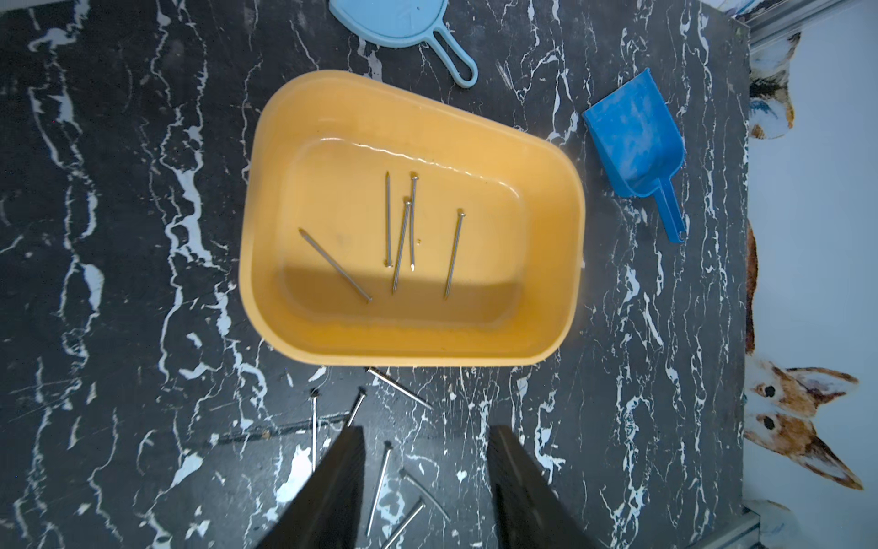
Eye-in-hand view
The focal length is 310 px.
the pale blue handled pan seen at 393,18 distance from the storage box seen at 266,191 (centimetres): 17.5
